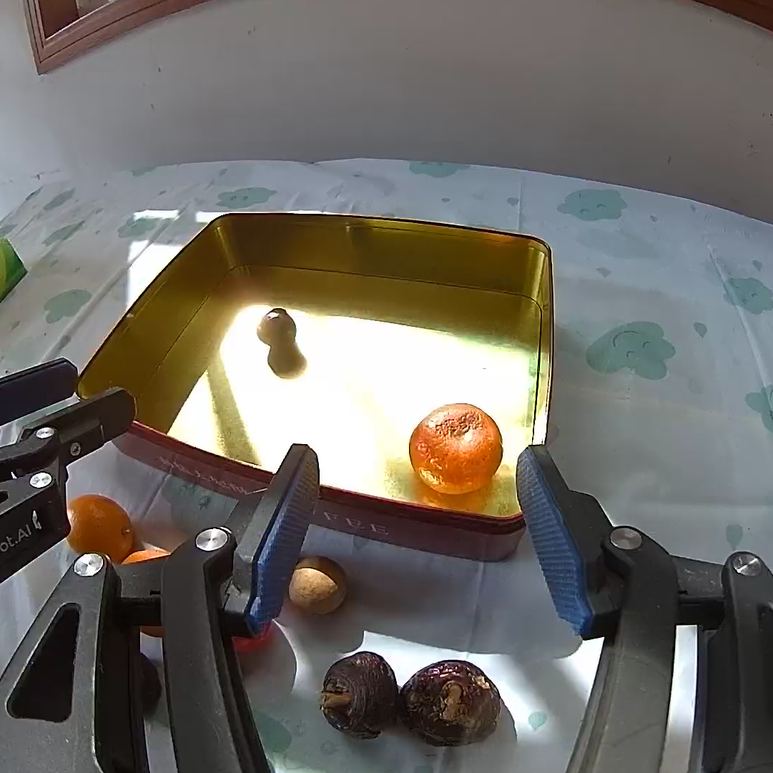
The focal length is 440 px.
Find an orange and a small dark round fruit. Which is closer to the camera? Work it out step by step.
Orange: pixel (455, 447), depth ≈ 18.1 cm
Small dark round fruit: pixel (277, 325), depth ≈ 25.6 cm
Compare the depths: 18.1 < 25.6
Answer: orange
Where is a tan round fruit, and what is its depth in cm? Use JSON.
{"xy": [317, 585], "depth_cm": 15.0}
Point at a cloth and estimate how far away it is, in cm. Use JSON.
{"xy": [741, 356], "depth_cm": 24.6}
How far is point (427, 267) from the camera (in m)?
0.292
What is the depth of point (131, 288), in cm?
32.1
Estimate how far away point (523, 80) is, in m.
0.453
